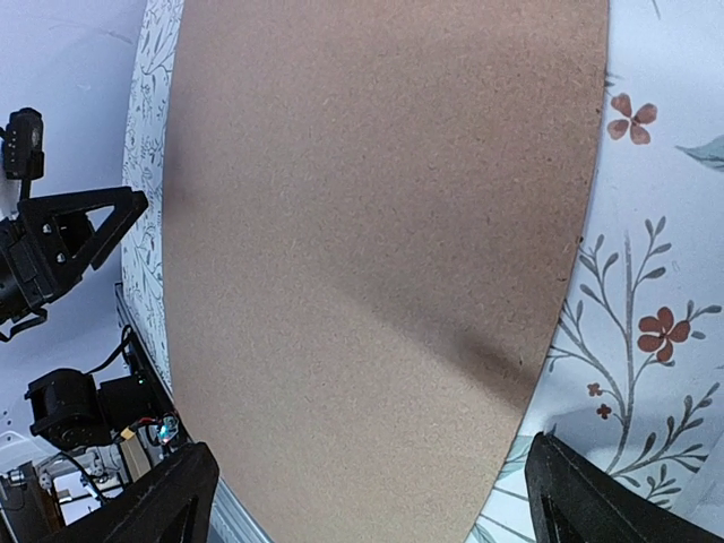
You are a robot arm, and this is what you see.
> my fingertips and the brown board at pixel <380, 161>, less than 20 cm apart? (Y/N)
Y
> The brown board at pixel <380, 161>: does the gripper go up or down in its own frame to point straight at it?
up
